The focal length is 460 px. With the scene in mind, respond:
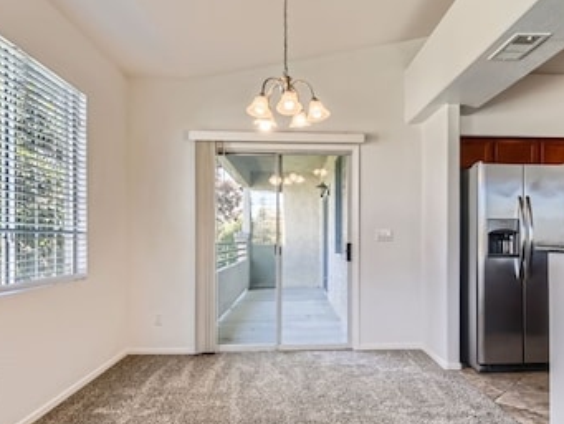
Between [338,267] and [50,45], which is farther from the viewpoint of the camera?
[338,267]

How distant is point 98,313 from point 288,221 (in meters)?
1.97

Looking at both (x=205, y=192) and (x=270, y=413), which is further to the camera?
(x=205, y=192)

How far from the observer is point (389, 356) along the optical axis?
4312 mm

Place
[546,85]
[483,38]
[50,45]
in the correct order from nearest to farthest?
[483,38], [50,45], [546,85]

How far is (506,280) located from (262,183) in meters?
2.56

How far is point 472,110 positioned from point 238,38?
7.41ft

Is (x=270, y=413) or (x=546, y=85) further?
(x=546, y=85)

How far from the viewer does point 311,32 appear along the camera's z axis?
4193 mm

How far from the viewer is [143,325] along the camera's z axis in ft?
15.4

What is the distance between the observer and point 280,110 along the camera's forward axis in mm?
3012

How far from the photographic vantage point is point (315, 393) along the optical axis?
3367mm

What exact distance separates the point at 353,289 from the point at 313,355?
78cm

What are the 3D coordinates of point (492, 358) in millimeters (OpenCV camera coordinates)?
(1846, 1284, 3830)

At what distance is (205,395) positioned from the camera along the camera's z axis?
3379 millimetres

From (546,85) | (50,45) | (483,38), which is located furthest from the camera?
(546,85)

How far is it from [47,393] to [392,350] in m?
3.04

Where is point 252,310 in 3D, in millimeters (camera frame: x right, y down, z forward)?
(-304, 1072, 4974)

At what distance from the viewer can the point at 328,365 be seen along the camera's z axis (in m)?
4.10

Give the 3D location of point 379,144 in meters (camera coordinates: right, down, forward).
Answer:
(1.02, -0.68, 4.74)

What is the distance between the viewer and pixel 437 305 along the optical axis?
4.22 metres

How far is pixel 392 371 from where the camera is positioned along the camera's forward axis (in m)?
3.85

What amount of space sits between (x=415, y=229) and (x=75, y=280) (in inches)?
124
